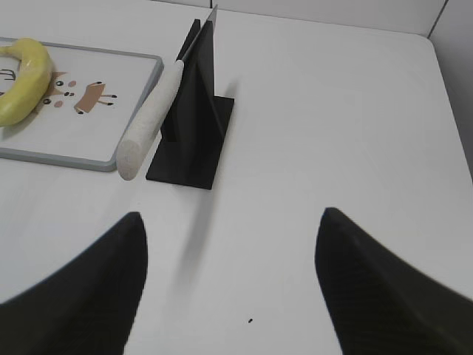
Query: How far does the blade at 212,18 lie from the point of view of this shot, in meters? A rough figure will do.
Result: 0.45 m.
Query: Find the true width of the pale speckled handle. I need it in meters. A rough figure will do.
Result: 0.02 m.
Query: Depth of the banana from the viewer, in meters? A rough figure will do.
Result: 0.44 m.
